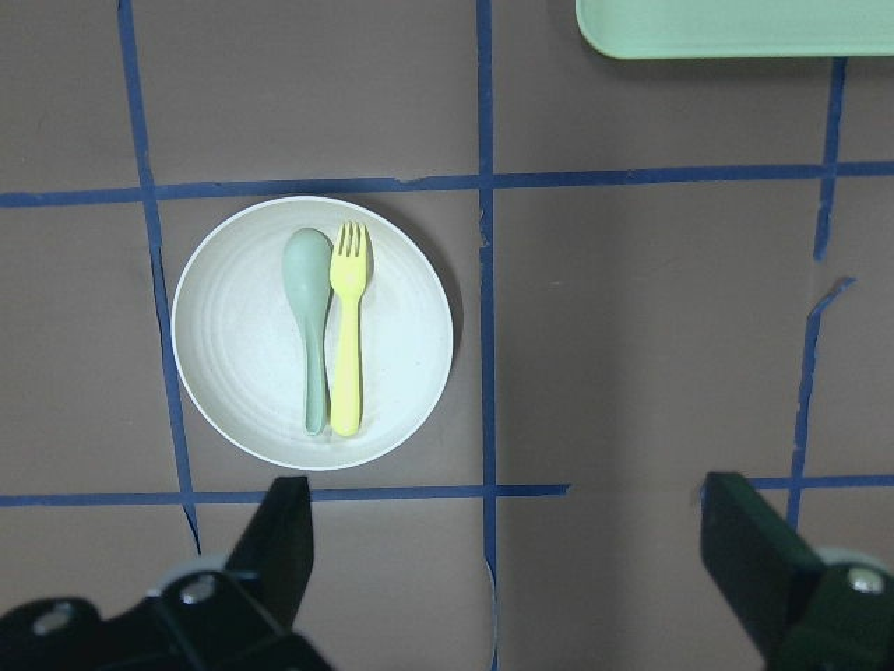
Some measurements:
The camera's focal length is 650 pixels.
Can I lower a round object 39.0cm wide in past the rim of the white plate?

nope

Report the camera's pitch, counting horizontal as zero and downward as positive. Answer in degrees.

77°

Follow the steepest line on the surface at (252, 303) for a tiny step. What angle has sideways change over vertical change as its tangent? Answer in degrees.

84°

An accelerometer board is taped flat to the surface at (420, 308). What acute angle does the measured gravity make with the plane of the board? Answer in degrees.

71°

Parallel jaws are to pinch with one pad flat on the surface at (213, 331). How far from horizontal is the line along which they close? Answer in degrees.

58°

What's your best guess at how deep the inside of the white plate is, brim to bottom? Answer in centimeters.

2.4cm

